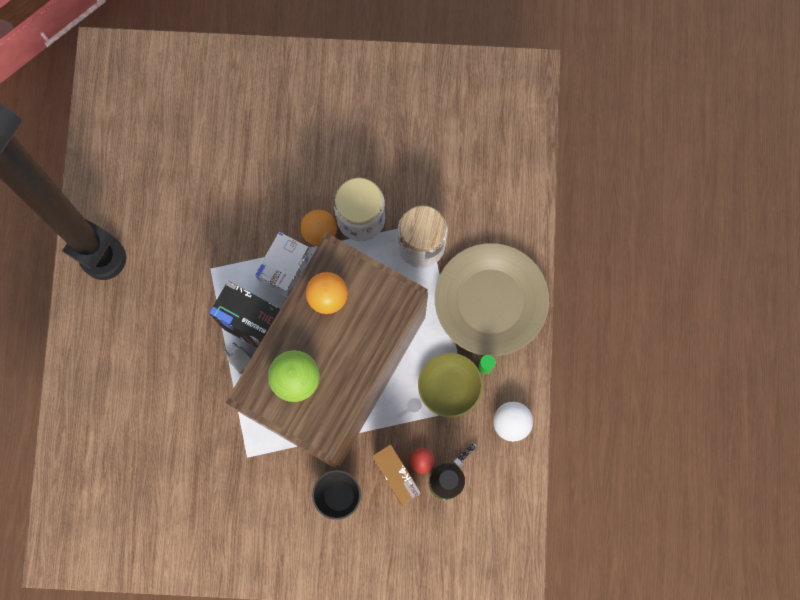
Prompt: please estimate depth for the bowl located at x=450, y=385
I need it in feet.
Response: Approx. 7.0 ft

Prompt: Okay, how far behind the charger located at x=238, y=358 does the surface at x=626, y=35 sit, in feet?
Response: Approx. 3.1 ft

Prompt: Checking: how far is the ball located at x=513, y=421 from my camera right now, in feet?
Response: Approx. 6.7 ft

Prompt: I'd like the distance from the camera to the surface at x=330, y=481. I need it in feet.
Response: Approx. 6.8 ft

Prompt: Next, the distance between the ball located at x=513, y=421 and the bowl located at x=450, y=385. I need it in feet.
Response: Approx. 0.5 ft

